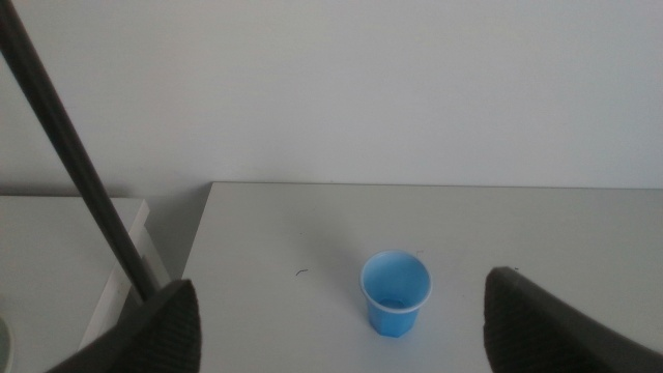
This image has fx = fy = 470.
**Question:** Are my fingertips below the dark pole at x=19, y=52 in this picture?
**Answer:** yes

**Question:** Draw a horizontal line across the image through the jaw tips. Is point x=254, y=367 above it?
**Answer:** no

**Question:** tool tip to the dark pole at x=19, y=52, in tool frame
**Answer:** 19.5 cm left / 4.1 cm up / 20.2 cm forward

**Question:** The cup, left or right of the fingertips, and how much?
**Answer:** 6.4 cm right

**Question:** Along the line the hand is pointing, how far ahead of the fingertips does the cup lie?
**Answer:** 32.8 cm

